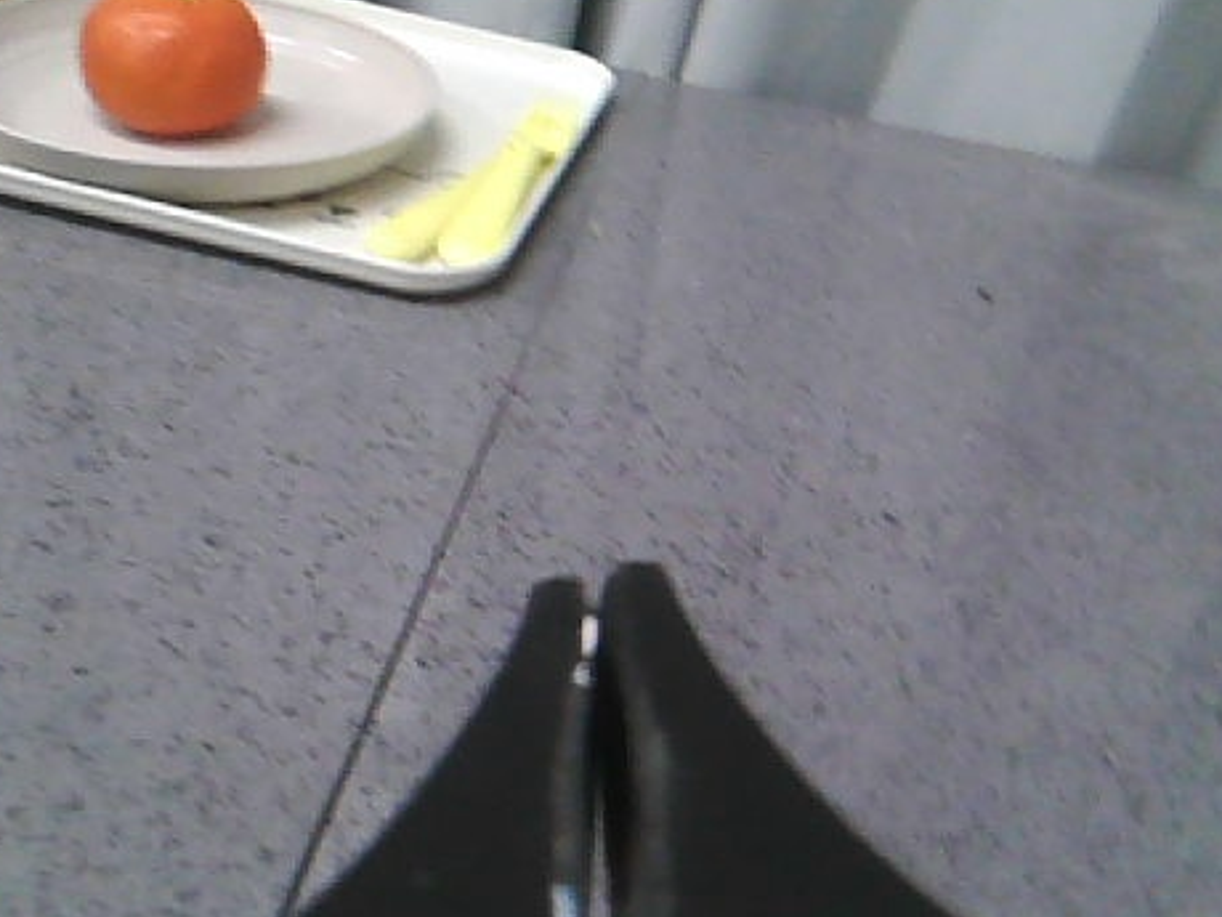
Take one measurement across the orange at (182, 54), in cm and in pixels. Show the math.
Real size ≈ 7.0 cm
Edges: (81, 54), (266, 54)
Apparent size = 266 − 81 = 185 px
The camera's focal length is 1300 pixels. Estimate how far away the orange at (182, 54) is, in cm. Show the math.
Depth = focal length × real size ÷ apparent size = 1300 × 7.0 ÷ 185 = 49.2 cm
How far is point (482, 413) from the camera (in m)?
0.394
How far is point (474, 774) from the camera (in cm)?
8.1
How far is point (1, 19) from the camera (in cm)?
55.6
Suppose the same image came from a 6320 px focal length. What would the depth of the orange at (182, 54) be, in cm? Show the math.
Depth = focal length × real size ÷ apparent size = 6320 × 7.0 ÷ 185 = 239.1 cm
